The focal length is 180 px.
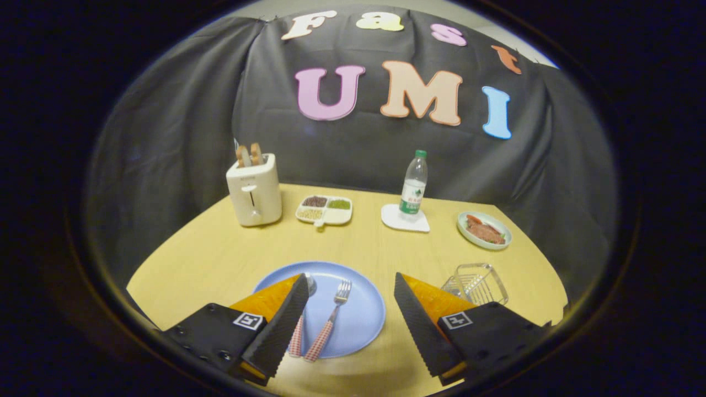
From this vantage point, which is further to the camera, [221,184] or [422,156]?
[221,184]

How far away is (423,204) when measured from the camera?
640 millimetres

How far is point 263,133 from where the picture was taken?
67.5cm

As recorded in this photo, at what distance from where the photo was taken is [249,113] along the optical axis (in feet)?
2.059

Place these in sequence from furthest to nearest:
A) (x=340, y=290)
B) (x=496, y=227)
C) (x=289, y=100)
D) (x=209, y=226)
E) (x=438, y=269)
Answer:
(x=289, y=100)
(x=496, y=227)
(x=209, y=226)
(x=438, y=269)
(x=340, y=290)

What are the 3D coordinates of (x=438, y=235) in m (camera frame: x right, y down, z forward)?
(0.229, 0.094, 0.458)

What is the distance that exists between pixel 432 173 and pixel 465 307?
688mm

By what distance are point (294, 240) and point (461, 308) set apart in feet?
1.317

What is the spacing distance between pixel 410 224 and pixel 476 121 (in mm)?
560

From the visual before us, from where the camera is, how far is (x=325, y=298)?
0.877 feet

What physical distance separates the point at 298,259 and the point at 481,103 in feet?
2.919

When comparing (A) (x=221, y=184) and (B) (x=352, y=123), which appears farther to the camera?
(A) (x=221, y=184)

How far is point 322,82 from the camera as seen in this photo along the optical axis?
543 mm

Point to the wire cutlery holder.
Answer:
(475,284)

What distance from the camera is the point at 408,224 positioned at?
497mm

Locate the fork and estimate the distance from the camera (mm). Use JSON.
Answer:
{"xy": [332, 320], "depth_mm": 225}

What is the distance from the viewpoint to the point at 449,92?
1.621ft

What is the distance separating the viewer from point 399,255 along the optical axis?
1.267 ft

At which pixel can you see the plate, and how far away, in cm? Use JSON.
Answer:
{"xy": [364, 314], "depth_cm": 23.8}

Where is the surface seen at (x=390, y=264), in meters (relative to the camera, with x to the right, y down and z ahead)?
(0.074, 0.142, 0.361)
